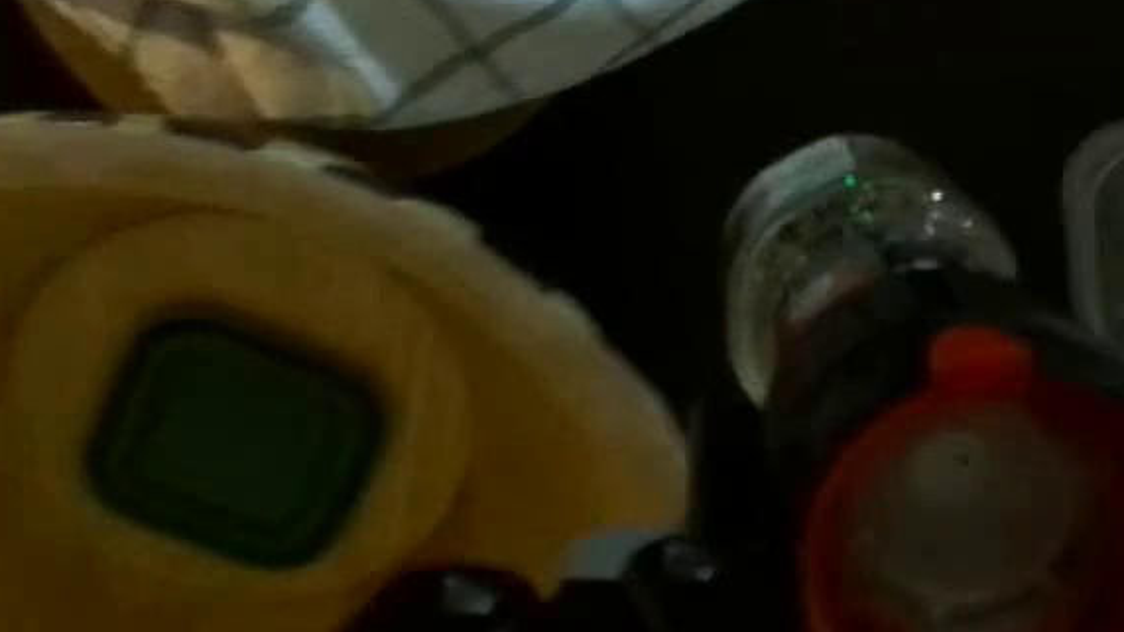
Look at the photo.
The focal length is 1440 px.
Query: open gripper how much for the dark green square lid seen at 237,430?
Result: 4 inches
Query: Compute the depth of the dark green square lid seen at 237,430 in camera coordinates.
Result: 19 inches
